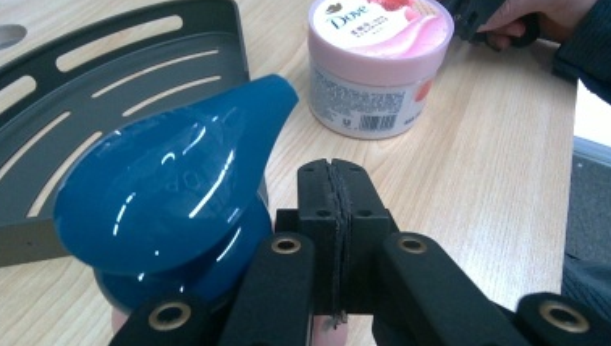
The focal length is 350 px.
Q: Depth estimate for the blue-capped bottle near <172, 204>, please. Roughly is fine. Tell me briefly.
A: Roughly 59 mm.
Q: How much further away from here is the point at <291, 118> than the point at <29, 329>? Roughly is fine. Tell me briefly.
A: 100 mm behind.
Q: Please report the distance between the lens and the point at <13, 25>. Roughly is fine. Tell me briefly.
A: Looks like 357 mm.
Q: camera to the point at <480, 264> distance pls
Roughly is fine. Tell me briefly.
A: Roughly 206 mm.
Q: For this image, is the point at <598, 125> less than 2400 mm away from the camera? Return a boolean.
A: True
